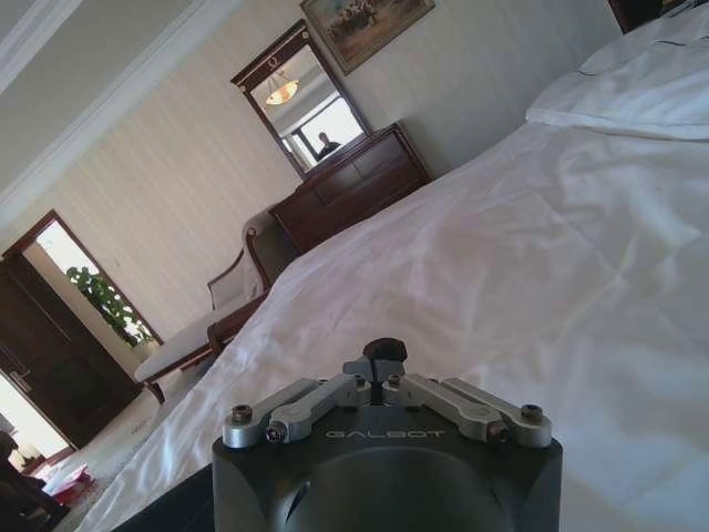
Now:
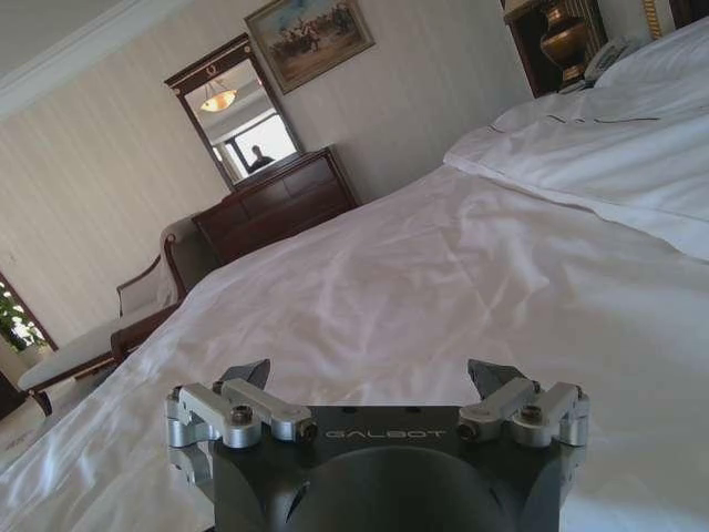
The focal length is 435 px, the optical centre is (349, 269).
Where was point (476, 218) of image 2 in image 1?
[582, 172]
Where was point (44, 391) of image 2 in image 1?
[156, 382]
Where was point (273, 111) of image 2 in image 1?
[336, 94]
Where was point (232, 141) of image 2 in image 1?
[298, 131]
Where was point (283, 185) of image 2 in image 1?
[353, 168]
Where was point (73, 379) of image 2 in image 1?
[179, 370]
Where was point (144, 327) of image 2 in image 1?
[236, 319]
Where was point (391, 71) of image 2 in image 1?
[455, 33]
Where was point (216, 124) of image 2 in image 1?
[283, 116]
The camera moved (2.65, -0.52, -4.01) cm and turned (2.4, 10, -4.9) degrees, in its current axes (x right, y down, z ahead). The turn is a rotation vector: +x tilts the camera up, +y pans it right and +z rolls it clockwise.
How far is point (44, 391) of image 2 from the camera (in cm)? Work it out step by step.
Same point in image 1: (156, 382)
Lens distortion: small
Without the rotation = (156, 382) rotated by (-2.4, -10, 4.9) degrees = (42, 392)
Disparity in x = 42 - 44 = -2 px, too small to triangulate
Depth ≈ 355.7 cm
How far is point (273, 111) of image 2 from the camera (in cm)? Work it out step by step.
Same point in image 1: (336, 94)
Lens distortion: small
Without the rotation = (336, 94) rotated by (-2.4, -10, 4.9) degrees = (274, 108)
Disparity in y = 108 - 111 = -3 px, too small to triangulate
Depth ≈ 341.5 cm
